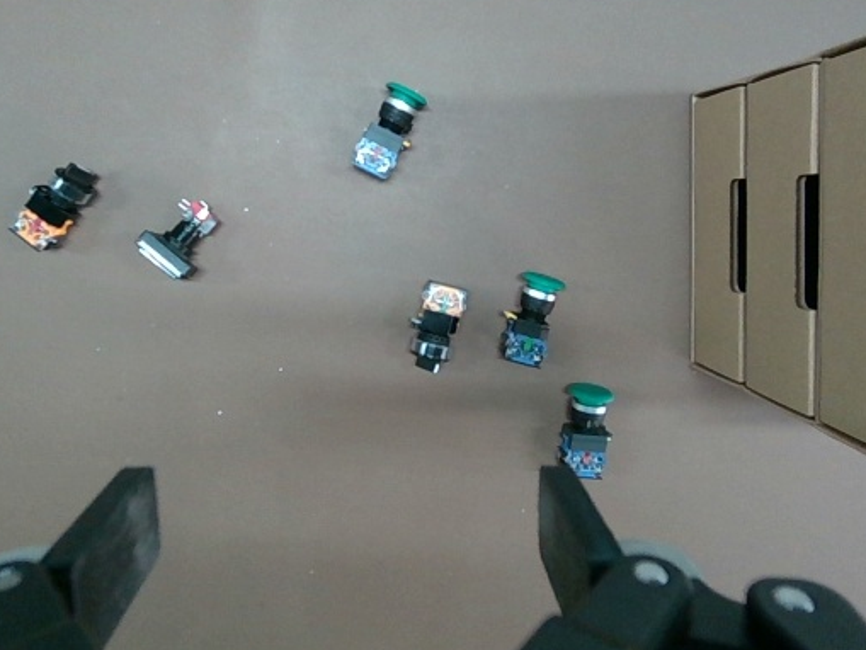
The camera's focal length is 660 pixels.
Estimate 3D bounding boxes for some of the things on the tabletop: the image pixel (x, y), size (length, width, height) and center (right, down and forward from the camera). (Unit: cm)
- beige cardboard box: [781, 162]; [22.8, 2.1, 15.8]; [24.1, -7.0, 52.3] cm
- beige cardboard box: [718, 118]; [23.1, 1.8, 7.2]; [23.5, -7.9, 56.4] cm

